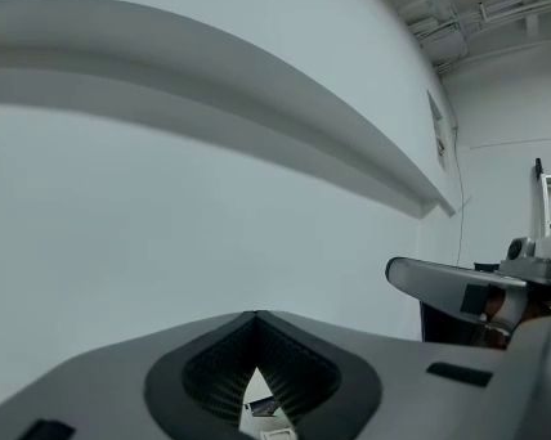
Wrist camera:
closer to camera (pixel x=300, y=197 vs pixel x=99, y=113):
Pixel x=99, y=113
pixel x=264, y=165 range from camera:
50.4 cm
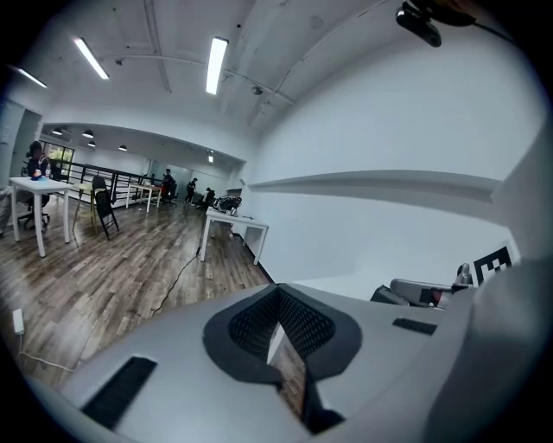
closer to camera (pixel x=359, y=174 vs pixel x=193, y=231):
Pixel x=359, y=174
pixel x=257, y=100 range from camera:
226.1 cm
